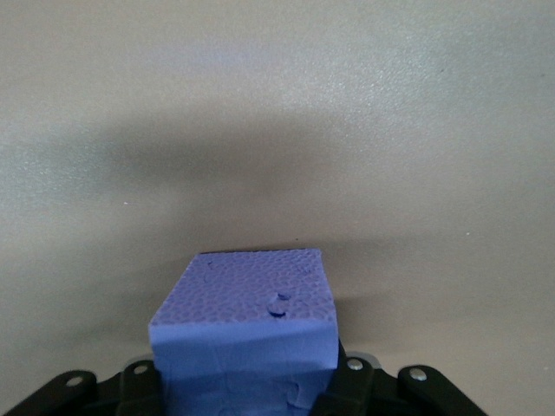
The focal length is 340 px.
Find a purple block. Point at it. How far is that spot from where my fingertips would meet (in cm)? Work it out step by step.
Where the fingertips would meet: pixel (257, 331), depth: about 16.4 cm
Purple block: pixel (244, 331), depth: about 10.4 cm
Forward = object depth - fingertip depth = 10.4 - 16.4 = -6.0 cm
Right of the fingertips: about 0.0 cm
Down from the fingertips: about -2.2 cm
Straight-line distance = sqrt(forward^2 + right^2 + down^2) = sqrt((-6.0)^2 + 0.0^2 + (-2.2)^2) = 6.4 cm
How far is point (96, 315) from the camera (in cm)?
16.8
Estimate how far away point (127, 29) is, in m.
0.135
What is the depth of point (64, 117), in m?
0.144
